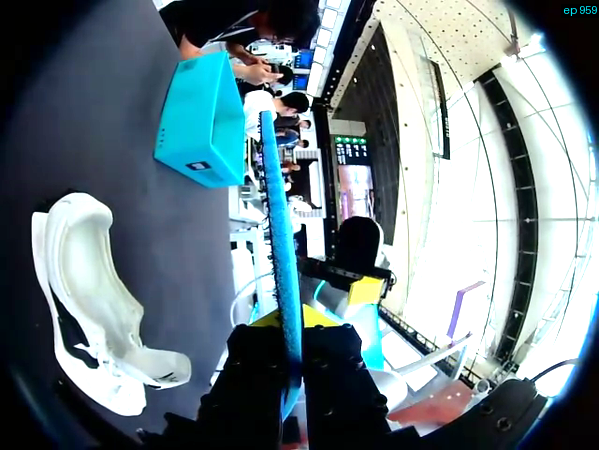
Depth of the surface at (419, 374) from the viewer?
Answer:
Its depth is about 2.01 meters.
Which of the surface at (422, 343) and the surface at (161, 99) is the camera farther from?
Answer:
The surface at (422, 343) is deeper.
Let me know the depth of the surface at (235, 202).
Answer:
2.45 meters.
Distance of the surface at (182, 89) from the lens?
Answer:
It's roughly 0.32 meters from the lens.
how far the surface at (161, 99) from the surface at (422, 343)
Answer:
Straight line: 5.81 meters.
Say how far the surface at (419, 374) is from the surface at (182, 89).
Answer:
It comes to 3.75 meters.
